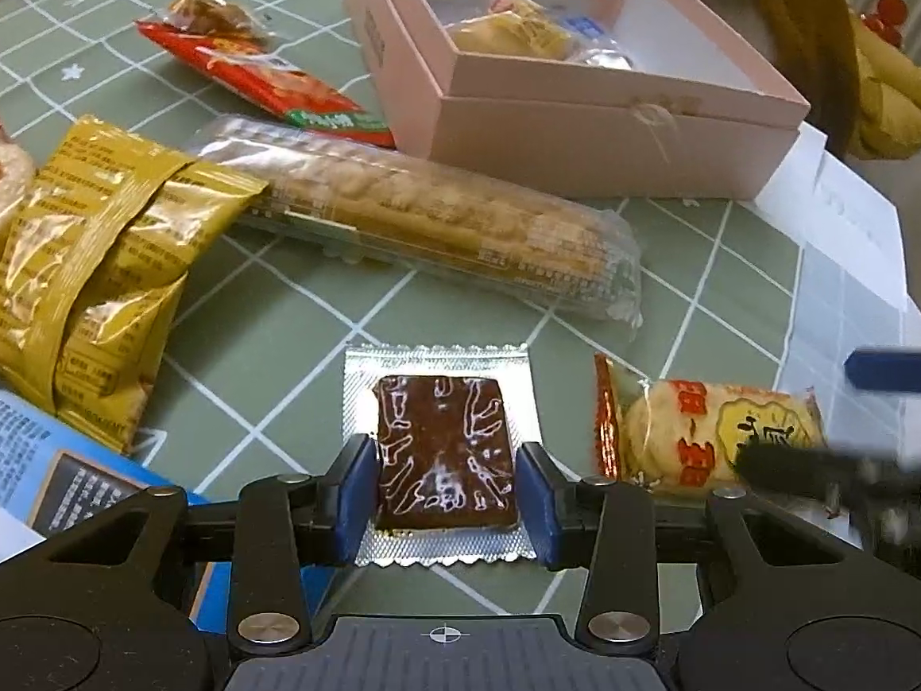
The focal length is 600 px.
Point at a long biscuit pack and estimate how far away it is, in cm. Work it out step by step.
Pixel: (426, 207)
Edge pixels: (408, 267), (436, 163)
Size in pixels = √((436 - 408)² + (267 - 163)²) = 108 px
Physical size ≈ 3.8 cm
Distance = focal length · physical size / size in pixels = 600 · 3.8 / 108 = 21.1 cm
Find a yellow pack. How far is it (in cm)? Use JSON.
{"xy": [100, 263], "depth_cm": 15.2}
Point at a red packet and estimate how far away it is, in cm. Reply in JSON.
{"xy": [273, 81], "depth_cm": 22.7}
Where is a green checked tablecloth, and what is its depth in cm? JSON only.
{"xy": [282, 335], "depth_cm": 18.7}
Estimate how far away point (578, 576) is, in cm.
16.0
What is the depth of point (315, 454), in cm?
16.5
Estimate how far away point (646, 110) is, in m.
0.217
